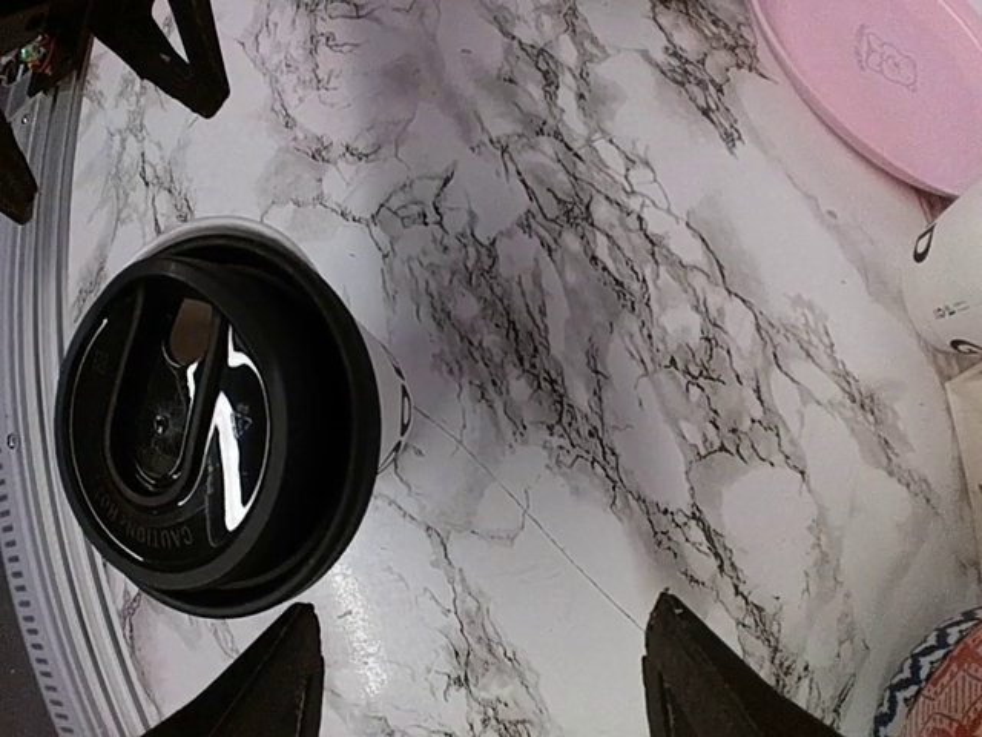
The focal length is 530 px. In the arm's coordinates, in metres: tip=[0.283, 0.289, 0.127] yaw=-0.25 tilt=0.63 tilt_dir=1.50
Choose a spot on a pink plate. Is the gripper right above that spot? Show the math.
Pink plate: pixel (887, 69)
Going straight down, the gripper lands at: (519, 538)
Offset right in the picture ≈ 0.222 m
Offset up in the picture ≈ 0.231 m
Picture right, in the arm's axes = (cos(yaw), sin(yaw)) = (cos(-0.25), sin(-0.25)) = (0.969, -0.247)
Picture up, in the arm's axes = (-sin(yaw), cos(yaw)) = (0.247, 0.969)
Move = offset right × picture right + offset up × picture up = 0.222 × (0.969, -0.247) + 0.231 × (0.247, 0.969) = (0.272, 0.169) m
New position = tip + move = (0.283, 0.289) + (0.272, 0.169) = (0.555, 0.458) m
Distance to move = √(0.272² + 0.169²) = 0.320 m
Lined up (within 0.02 m)? 0.320 ≥ 0.02, so no
